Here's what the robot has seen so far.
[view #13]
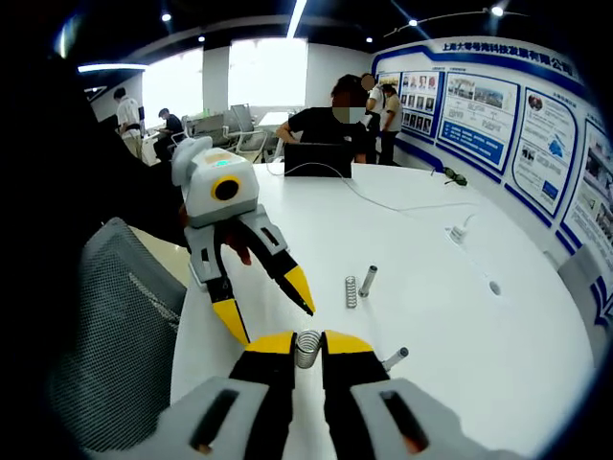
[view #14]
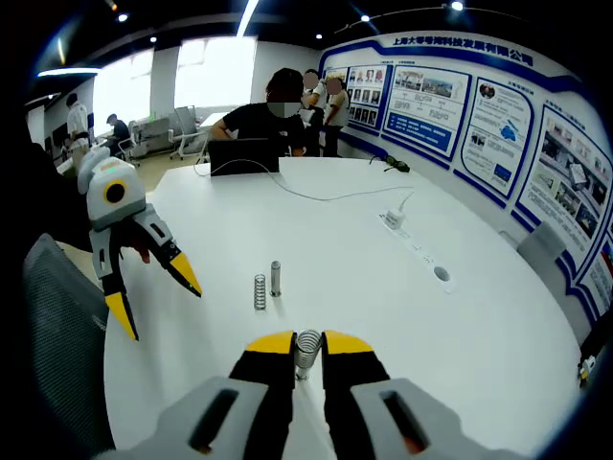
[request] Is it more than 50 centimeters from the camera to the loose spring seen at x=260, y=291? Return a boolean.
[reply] False
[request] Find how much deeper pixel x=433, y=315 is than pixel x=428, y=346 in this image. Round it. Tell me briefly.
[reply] Roughly 4 centimeters.
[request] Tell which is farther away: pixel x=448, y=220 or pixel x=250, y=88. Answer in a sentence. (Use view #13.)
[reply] I think pixel x=250, y=88.
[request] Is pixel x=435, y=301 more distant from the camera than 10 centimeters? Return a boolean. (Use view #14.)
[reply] True
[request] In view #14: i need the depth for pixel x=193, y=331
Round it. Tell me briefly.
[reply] 20 centimeters, roughly.
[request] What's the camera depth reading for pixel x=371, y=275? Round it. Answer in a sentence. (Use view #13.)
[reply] It's about 26 centimeters away.
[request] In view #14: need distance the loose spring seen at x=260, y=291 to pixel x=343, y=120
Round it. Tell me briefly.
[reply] Roughly 296 centimeters in a straight line.
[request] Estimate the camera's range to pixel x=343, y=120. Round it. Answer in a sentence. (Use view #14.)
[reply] Pixel x=343, y=120 sits about 257 centimeters away.
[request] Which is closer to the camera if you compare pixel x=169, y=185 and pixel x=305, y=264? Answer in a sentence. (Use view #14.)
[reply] The nearer one is pixel x=305, y=264.
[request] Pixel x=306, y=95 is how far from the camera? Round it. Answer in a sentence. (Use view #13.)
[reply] The camera is 368 centimeters from pixel x=306, y=95.
